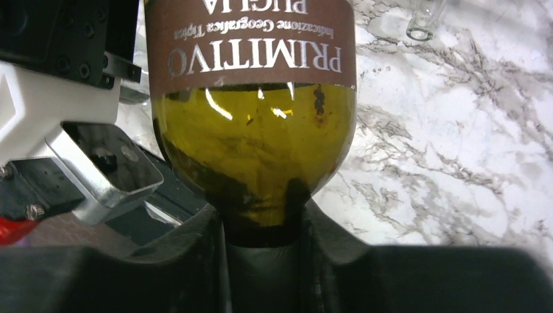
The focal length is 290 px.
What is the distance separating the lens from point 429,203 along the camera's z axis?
0.39 metres

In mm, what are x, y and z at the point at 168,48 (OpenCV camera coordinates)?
(-32, -32, 86)

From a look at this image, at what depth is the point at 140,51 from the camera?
1.356 ft

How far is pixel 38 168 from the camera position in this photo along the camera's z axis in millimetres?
107

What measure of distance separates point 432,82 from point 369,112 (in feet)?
0.31

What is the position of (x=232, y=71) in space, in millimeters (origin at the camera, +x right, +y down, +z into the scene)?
(-12, -24, 80)

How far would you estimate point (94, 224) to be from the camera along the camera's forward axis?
0.12 metres

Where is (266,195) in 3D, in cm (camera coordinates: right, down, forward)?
(-0.3, 1.3, 9.7)

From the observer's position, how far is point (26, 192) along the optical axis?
0.337 feet

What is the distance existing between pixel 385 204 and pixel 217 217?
0.34 m

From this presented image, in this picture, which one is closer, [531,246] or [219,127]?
[219,127]

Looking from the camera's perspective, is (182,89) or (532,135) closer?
(182,89)

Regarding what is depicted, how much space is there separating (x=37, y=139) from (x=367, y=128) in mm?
363

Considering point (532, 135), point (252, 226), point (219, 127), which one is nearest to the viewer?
point (219, 127)

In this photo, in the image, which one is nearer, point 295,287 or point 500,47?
point 295,287

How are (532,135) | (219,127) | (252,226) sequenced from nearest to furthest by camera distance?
(219,127) → (252,226) → (532,135)

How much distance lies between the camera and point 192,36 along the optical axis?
0.08 meters

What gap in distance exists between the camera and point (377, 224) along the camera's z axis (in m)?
0.40

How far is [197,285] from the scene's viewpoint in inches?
3.09

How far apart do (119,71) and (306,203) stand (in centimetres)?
10.7

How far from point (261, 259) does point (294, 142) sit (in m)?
0.05

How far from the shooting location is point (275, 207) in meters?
0.10
